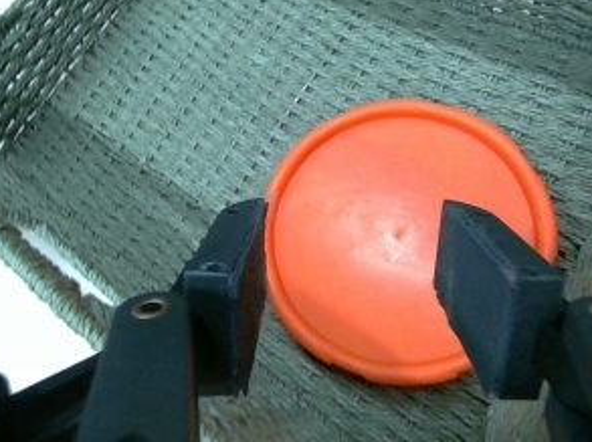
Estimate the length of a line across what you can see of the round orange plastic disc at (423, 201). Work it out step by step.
Actual size ≈ 14.7 cm
Edge pixels: (311, 349), (485, 121)
Size in the image = √((485 - 311)² + (349 - 121)²) = 287 px
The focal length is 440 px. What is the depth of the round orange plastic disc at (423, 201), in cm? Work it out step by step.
Depth = focal length × actual size / size in the image = 440 × 14.7 / 287 = 22.5 cm
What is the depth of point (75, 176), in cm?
31.8
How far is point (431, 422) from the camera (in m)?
0.21
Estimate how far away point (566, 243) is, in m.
0.22
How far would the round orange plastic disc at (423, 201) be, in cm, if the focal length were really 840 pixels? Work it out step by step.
Depth = focal length × actual size / size in the image = 840 × 14.7 / 287 = 43.0 cm
